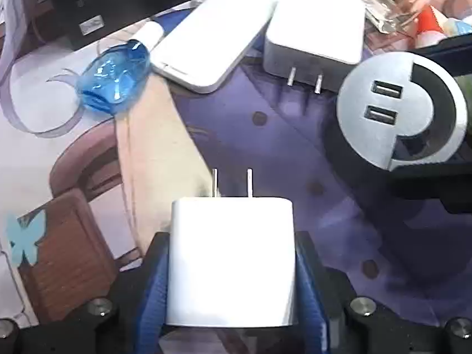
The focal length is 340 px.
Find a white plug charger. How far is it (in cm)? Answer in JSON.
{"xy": [233, 250], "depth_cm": 10.1}
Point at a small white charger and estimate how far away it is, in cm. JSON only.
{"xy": [316, 27], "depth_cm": 15.0}
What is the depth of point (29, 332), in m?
0.07
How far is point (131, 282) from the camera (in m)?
0.09
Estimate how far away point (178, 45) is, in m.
0.16
